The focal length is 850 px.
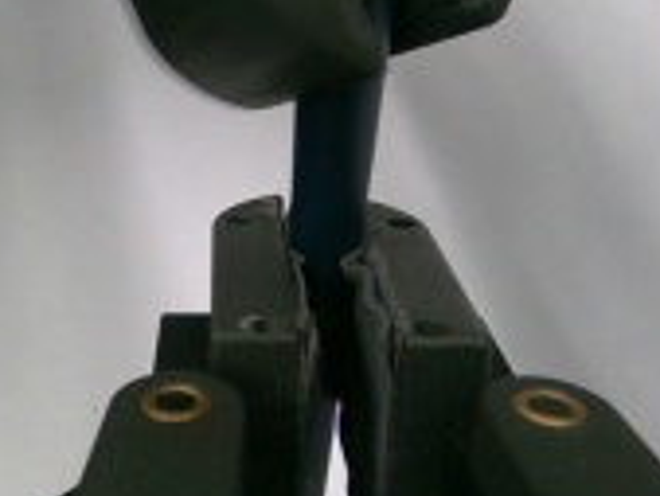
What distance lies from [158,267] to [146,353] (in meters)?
0.022

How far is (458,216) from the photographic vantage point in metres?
0.200

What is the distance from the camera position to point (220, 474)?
64 millimetres

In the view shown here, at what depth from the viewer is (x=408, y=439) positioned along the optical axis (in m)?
0.080

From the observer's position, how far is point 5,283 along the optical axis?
20.2 centimetres

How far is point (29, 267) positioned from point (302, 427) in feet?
0.465

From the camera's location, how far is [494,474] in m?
0.071

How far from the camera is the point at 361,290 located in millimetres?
91

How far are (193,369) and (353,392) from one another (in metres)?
0.018

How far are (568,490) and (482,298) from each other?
0.415 ft

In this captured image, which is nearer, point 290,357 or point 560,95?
point 290,357

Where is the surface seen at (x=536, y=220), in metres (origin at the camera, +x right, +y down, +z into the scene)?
(0.046, -0.006, 0.197)

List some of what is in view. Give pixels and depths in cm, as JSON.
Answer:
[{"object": "dark handle", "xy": [333, 173], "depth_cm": 9.0}]

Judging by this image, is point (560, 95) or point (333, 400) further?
point (560, 95)

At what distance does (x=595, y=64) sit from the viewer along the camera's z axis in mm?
216

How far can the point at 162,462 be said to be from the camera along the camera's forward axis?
6.5cm

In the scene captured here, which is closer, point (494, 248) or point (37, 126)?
point (494, 248)

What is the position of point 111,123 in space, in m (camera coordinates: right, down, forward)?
(-0.059, -0.034, 0.222)
